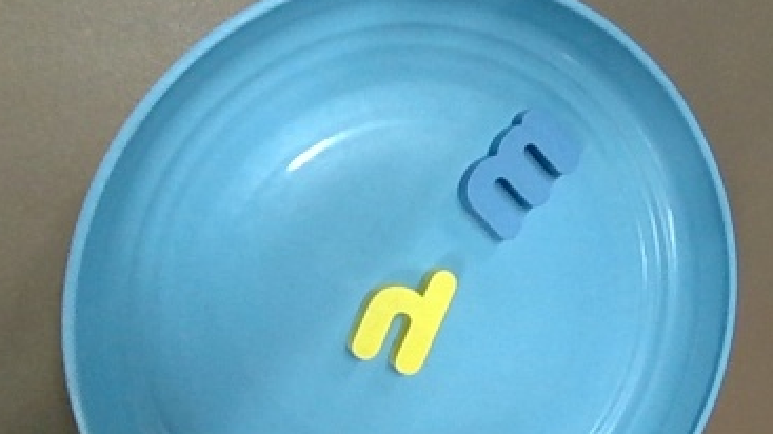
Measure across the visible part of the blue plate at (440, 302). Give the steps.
Actual span ≈ 19.4 cm
Opposite edges: (62, 302), (734, 302)
Apparent span = 734 − 62 = 672 px
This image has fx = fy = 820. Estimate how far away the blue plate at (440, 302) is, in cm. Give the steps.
Depth = focal length × actual span ÷ apparent span = 820 × 19.4 ÷ 672 = 23.7 cm
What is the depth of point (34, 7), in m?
0.207
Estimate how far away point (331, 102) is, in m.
0.229
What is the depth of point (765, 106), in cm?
27.7
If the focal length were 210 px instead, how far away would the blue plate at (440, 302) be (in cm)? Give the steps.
Depth = focal length × actual span ÷ apparent span = 210 × 19.4 ÷ 672 = 6.1 cm
